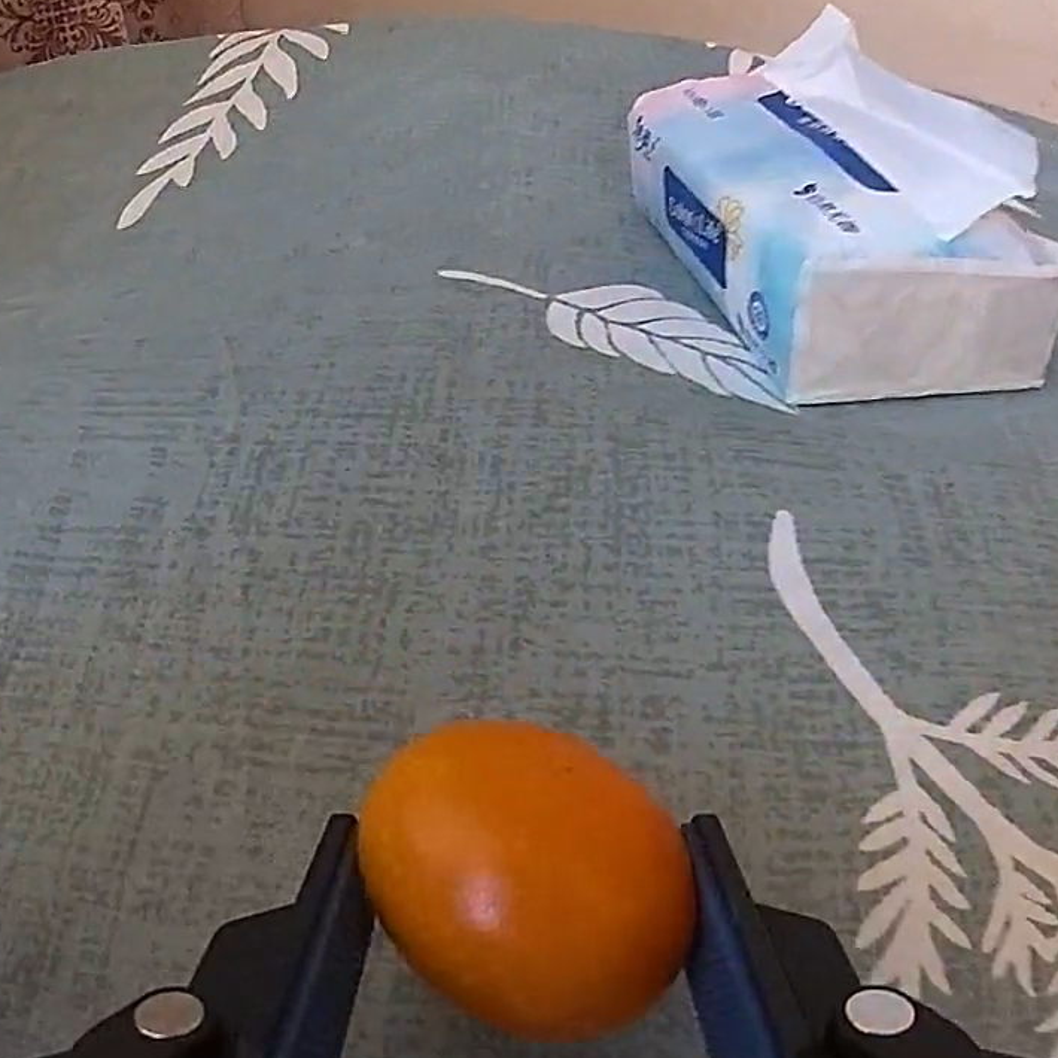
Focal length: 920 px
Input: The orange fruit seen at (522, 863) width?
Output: 0.042 m
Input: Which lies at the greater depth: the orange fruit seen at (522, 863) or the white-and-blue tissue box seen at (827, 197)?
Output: the white-and-blue tissue box
